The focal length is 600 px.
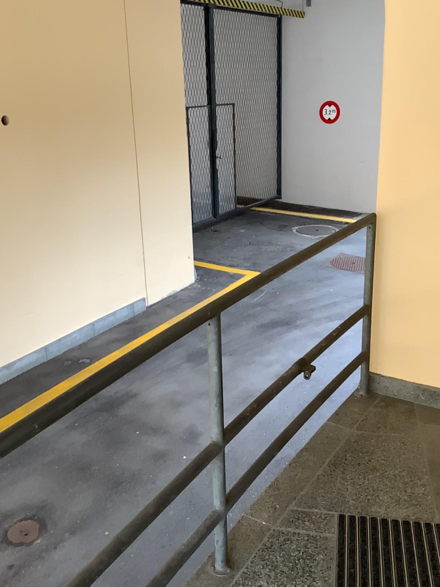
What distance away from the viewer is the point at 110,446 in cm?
423

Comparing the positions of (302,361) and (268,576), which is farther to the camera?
(302,361)

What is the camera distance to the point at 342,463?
100.0 inches

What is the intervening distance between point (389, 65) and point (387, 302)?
111 centimetres

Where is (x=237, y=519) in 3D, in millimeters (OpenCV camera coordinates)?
(65, 817, 2219)

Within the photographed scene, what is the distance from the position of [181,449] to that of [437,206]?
2.47 metres

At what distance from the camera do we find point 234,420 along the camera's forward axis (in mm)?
1830

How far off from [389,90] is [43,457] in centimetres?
323

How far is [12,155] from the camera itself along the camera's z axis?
193 inches

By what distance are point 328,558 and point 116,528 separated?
1.80 metres

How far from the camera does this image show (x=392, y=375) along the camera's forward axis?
10.0 ft

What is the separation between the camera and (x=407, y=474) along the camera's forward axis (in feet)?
8.07

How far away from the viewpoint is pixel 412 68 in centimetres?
255

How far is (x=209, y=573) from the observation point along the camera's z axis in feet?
6.58

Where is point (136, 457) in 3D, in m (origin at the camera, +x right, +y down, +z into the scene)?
(-0.56, 1.10, 4.12)

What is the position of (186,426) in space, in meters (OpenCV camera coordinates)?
(-0.24, 0.98, 4.51)

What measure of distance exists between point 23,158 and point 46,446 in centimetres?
232

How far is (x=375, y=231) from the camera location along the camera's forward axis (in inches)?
111

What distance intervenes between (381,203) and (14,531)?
2.71 m
